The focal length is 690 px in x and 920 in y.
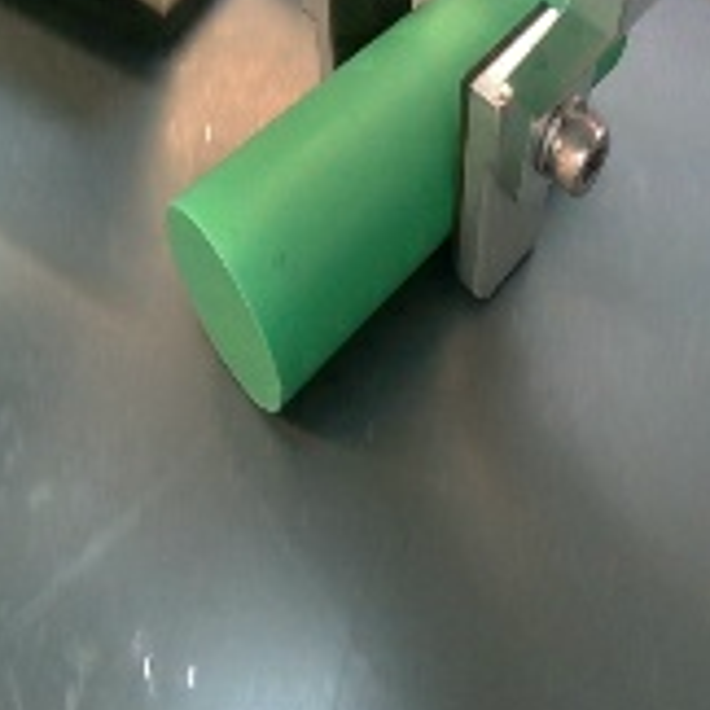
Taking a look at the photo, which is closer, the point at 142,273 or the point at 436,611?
the point at 436,611

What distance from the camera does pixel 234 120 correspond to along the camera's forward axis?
0.163 metres

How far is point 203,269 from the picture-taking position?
0.121 m

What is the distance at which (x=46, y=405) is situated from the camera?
132mm

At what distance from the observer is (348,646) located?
0.364 feet

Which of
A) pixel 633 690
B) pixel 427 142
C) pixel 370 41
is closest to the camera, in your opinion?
pixel 633 690

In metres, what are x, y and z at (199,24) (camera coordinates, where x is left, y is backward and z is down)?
(0.041, -0.179, -0.065)

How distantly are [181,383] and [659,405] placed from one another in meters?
0.091

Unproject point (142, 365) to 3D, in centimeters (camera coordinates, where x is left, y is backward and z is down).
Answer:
(4.1, -13.5, 0.1)

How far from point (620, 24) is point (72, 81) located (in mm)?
130

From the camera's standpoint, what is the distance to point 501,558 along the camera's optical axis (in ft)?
0.380

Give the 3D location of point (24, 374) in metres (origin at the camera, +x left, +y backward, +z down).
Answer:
(0.063, -0.135, 0.003)

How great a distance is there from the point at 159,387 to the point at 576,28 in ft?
0.295

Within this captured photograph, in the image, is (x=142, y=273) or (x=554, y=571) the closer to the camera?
(x=554, y=571)

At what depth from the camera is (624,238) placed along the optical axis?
0.144 metres

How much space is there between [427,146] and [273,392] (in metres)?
0.044

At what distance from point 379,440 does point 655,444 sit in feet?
0.167

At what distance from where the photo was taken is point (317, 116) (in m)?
0.124

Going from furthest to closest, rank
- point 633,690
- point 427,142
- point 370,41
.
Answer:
point 370,41 → point 427,142 → point 633,690

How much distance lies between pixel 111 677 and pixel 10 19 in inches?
5.36

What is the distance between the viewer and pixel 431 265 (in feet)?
0.469

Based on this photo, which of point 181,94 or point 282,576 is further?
point 181,94

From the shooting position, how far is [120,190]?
0.507ft
